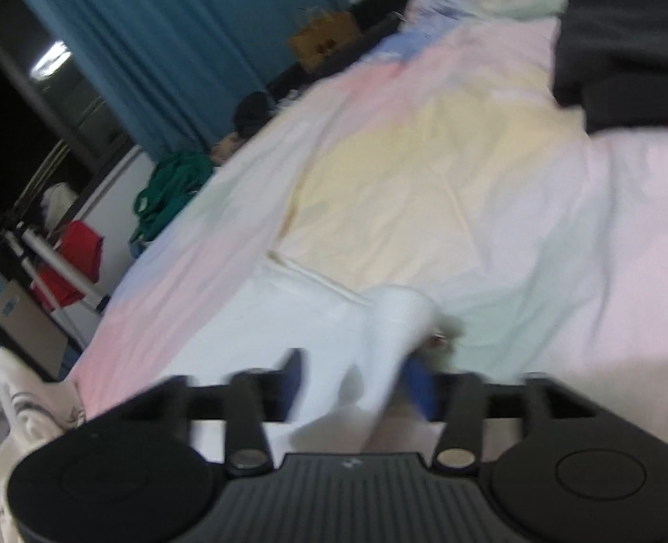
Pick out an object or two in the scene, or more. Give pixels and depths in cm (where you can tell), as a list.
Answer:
- dark garment [634, 57]
- bedspread [491, 191]: 24.9 cm

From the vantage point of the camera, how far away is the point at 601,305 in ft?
0.50

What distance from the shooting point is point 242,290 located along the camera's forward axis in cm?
33.5

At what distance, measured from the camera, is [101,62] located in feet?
3.67

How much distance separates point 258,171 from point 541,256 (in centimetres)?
42.2

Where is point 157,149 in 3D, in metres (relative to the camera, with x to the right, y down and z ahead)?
(-0.807, -0.554, 1.419)

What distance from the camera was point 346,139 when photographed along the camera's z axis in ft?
1.43

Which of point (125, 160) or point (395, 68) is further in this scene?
point (125, 160)

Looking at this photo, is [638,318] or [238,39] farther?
[238,39]

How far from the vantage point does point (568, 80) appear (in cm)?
23.1

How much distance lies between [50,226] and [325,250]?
95.56 inches

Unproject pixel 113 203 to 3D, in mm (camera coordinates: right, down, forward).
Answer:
(-1086, -336, 1495)

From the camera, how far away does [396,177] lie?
0.33 metres

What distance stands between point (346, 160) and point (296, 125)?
216mm

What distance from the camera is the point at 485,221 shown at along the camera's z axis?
237 mm

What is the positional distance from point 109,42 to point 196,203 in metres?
1.30

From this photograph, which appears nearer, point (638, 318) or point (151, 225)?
point (638, 318)

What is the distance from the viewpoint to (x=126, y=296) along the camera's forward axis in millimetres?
523
